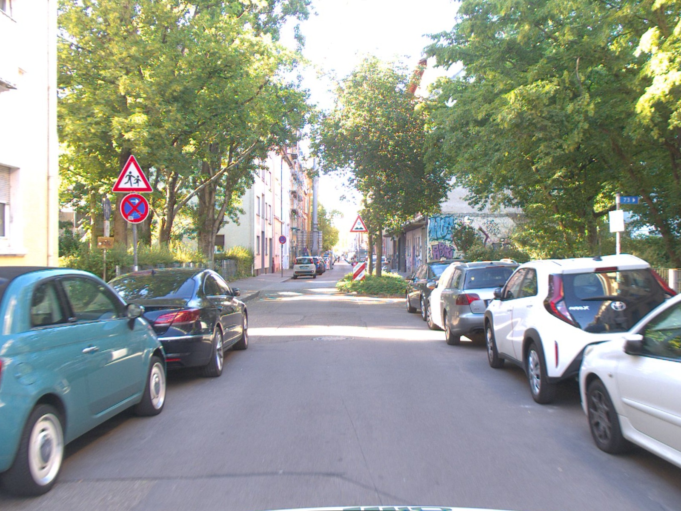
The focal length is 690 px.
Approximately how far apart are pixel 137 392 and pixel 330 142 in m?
23.7

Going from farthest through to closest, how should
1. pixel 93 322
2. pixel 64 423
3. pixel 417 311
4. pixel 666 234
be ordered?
pixel 417 311
pixel 666 234
pixel 93 322
pixel 64 423

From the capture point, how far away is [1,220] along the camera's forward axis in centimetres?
1329

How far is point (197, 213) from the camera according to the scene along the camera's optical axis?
39.0 meters

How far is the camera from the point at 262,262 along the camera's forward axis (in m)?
52.7

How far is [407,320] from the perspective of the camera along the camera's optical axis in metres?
17.5

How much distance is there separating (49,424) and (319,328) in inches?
414

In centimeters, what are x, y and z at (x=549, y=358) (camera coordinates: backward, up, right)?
(-716, -103, 219)

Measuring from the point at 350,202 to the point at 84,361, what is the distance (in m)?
28.9

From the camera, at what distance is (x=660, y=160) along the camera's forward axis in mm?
19253

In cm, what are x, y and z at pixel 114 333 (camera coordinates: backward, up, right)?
(-598, -64, -195)

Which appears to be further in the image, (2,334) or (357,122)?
(357,122)

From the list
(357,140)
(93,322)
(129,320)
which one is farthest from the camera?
(357,140)

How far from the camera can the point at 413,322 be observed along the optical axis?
16.6 meters

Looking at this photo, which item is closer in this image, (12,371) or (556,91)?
(12,371)

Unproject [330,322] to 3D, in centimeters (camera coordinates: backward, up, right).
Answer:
(-1636, -152, -23)

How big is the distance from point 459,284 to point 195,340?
18.5 ft

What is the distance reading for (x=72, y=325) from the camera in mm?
5429

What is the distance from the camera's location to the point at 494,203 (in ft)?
130

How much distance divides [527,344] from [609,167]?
45.0 ft

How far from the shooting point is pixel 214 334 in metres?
8.75

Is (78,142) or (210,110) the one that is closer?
(78,142)

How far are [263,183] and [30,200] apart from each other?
130 ft
